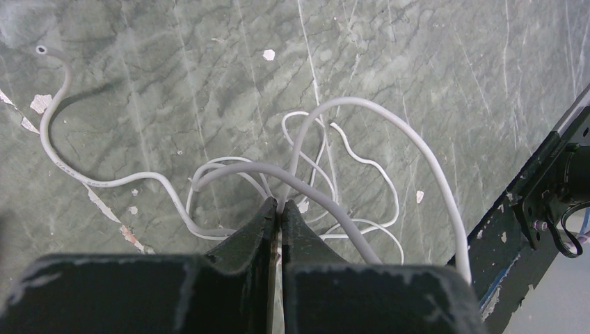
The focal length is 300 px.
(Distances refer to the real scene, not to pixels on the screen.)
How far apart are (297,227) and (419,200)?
6.75 inches

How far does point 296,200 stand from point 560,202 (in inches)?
12.34

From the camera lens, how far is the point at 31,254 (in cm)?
13.0

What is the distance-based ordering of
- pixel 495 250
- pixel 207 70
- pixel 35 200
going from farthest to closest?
pixel 495 250 > pixel 207 70 > pixel 35 200

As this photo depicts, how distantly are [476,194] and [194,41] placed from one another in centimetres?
26.9

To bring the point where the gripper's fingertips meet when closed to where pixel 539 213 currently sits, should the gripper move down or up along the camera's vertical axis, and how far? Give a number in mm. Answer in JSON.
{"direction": "down", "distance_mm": 30}

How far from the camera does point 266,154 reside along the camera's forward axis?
0.179 m

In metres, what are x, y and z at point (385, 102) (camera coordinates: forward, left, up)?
(0.219, -0.067, 0.048)

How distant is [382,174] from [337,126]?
55 millimetres

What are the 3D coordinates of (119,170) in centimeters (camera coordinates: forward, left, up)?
(14.4, 8.4, -0.1)

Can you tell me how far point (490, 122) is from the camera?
0.281 meters

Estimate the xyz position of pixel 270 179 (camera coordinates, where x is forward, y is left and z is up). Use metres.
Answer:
(0.179, 0.014, -0.006)

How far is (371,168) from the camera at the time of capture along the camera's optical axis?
0.710 feet

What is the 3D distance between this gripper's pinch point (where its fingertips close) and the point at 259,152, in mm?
41

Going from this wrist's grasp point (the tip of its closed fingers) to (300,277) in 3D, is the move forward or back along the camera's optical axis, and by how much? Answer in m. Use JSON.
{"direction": "back", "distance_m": 0.117}

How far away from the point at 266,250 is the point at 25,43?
13.6 cm

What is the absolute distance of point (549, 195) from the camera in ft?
1.041

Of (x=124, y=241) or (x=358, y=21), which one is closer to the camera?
(x=124, y=241)

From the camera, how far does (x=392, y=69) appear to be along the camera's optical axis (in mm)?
220

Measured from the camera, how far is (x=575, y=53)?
0.354m

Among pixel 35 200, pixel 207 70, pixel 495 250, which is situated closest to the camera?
pixel 35 200

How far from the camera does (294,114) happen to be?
185 millimetres

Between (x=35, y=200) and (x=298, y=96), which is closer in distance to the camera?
(x=35, y=200)

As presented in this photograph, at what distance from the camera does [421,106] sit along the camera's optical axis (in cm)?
23.7

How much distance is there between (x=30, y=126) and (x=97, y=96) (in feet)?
0.095

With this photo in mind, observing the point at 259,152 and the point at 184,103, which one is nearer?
the point at 184,103

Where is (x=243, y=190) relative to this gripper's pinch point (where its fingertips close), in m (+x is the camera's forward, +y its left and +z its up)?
(0.024, 0.023, 0.005)
